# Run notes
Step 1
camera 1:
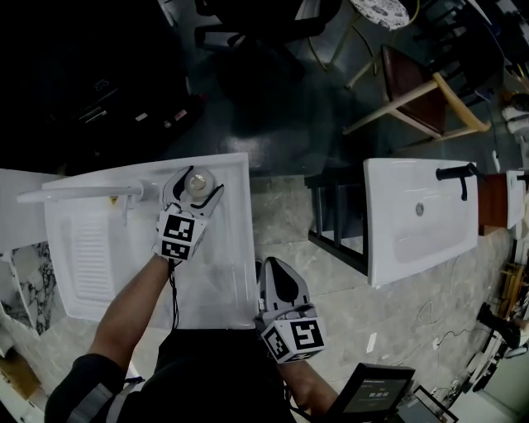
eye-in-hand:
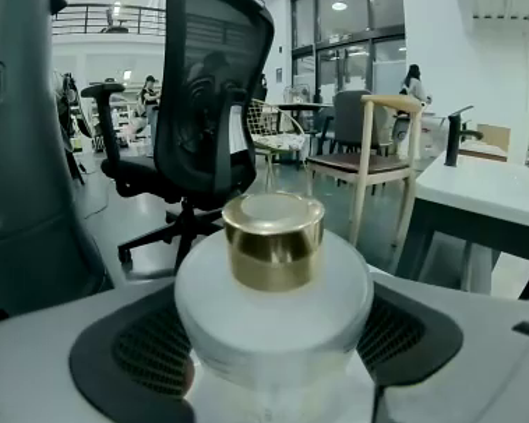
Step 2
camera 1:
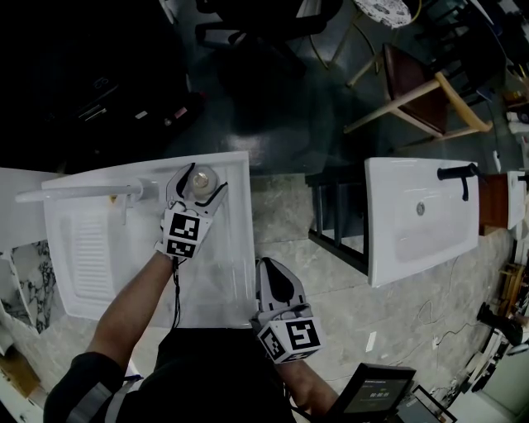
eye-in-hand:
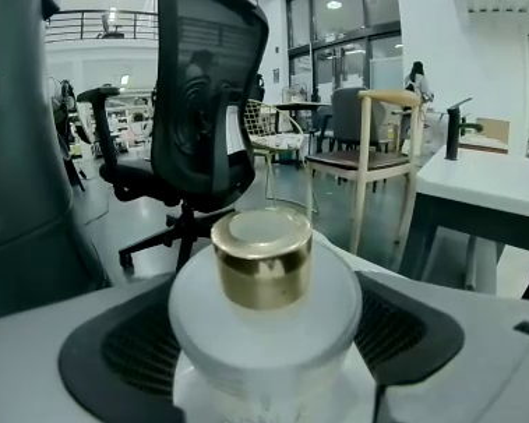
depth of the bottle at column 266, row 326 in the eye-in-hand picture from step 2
about 0.06 m

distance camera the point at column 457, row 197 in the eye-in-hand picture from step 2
about 0.34 m

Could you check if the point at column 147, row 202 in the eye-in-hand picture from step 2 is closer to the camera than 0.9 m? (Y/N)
N

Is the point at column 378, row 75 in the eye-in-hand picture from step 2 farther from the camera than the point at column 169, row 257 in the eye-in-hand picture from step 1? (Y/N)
Y

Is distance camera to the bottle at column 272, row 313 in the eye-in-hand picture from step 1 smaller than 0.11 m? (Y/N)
Y

